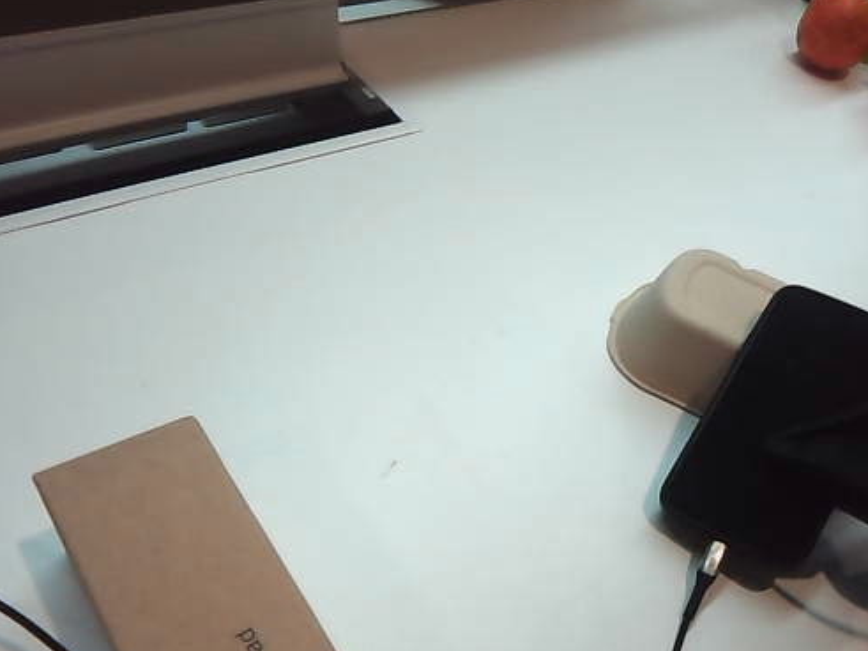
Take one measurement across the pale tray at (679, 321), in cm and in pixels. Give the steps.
Physical size ≈ 10.3 cm
Edges: (640, 389), (724, 257)
Size in the image = √((724 - 640)² + (389 - 257)²) = 156 px
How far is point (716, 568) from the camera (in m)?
0.416
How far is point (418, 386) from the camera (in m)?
0.469
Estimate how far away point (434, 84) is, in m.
0.671
